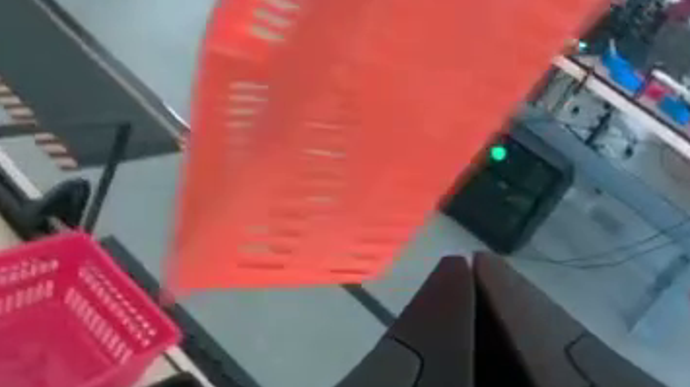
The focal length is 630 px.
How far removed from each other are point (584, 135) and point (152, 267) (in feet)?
7.399

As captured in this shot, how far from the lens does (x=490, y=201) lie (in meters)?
2.807

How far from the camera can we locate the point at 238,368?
925 millimetres

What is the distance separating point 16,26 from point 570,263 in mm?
2636

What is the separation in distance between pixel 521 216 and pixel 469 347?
2801 mm

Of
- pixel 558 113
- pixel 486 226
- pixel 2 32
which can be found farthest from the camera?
pixel 558 113

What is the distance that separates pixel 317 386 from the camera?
1744mm

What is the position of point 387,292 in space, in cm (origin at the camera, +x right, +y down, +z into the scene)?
(15.7, 34.8, 222.6)

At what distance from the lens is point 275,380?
1699 mm

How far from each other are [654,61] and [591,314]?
4.078ft

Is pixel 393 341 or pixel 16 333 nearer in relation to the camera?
pixel 393 341

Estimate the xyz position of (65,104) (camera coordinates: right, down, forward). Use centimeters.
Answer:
(-96.6, -31.3, 226.7)

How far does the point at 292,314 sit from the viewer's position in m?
1.935

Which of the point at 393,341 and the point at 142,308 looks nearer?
the point at 393,341

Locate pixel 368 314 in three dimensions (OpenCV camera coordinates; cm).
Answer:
(8.3, 39.6, 208.8)

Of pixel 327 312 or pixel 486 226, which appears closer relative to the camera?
pixel 327 312

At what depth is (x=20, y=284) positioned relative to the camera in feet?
1.453

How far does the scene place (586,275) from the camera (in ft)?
9.927

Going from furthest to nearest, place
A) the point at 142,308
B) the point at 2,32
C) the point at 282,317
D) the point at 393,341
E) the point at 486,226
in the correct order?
the point at 486,226 > the point at 2,32 > the point at 282,317 > the point at 142,308 > the point at 393,341

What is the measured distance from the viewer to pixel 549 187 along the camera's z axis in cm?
269.5

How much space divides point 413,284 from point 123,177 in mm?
1068

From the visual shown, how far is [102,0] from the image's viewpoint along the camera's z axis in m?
3.019

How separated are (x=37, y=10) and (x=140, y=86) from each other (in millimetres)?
570
